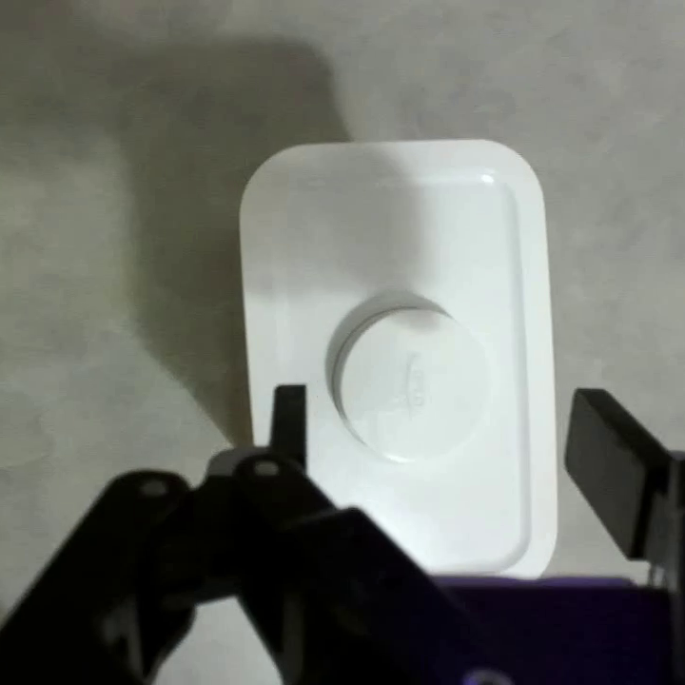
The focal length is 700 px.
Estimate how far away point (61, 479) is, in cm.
37.5
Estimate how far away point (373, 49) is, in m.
0.385
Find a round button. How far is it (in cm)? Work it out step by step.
Location: (413, 374)
Edges: (333, 385), (489, 385)
Size in pixels = 489 - 333 = 156 px
Physical size ≈ 5.3 cm
Distance = focal length * physical size / size in pixels = 700 * 5.3 / 156 = 23.8 cm
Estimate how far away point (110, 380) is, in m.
0.375
